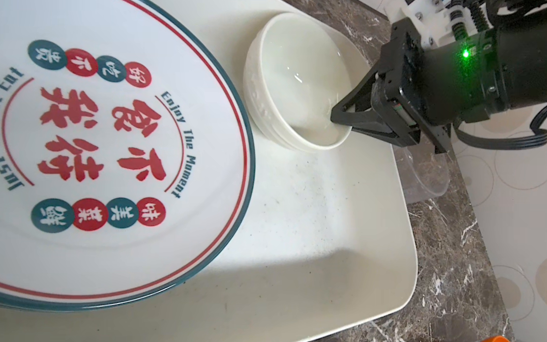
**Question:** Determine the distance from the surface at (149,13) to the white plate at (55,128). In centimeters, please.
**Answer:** 10.2 centimetres

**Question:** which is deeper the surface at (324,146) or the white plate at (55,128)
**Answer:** the surface at (324,146)

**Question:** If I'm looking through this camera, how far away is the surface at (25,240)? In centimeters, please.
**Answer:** 18.7 centimetres

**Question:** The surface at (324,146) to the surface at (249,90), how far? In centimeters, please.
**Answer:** 7.8 centimetres

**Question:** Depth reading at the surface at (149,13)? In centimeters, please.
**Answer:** 26.1 centimetres

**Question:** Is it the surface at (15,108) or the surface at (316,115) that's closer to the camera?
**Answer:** the surface at (15,108)

